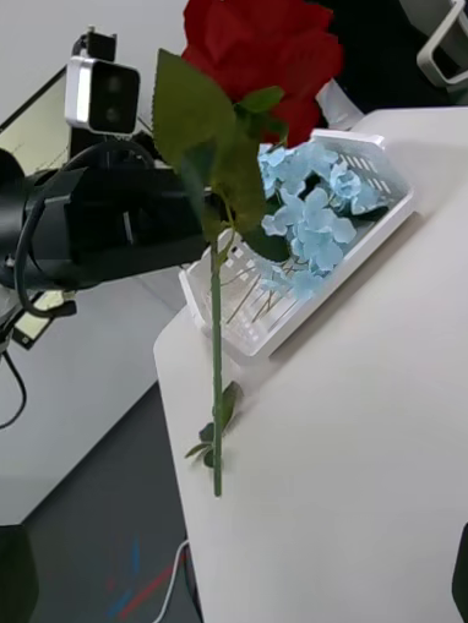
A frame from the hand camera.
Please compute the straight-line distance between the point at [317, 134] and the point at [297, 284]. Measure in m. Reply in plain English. My estimate is 0.32 m.
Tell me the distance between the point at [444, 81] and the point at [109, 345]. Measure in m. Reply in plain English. Looks like 2.01 m.
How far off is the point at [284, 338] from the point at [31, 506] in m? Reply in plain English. Somewhere around 2.81 m.
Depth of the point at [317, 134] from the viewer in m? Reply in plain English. That's 0.83 m.
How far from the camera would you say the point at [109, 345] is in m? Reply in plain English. I'd say 2.62 m.
